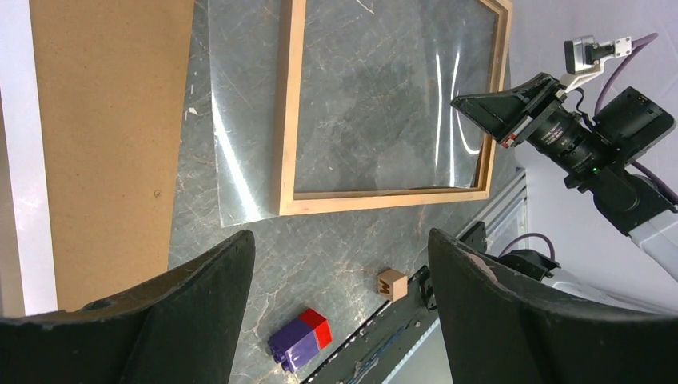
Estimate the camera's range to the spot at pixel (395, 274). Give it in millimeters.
475mm
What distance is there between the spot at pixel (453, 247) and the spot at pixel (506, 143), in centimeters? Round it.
39cm
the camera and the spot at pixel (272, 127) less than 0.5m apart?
Yes
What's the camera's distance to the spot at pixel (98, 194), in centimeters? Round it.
25cm
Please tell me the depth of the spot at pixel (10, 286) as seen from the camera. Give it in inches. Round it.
9in
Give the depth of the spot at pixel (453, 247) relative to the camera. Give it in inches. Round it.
5in
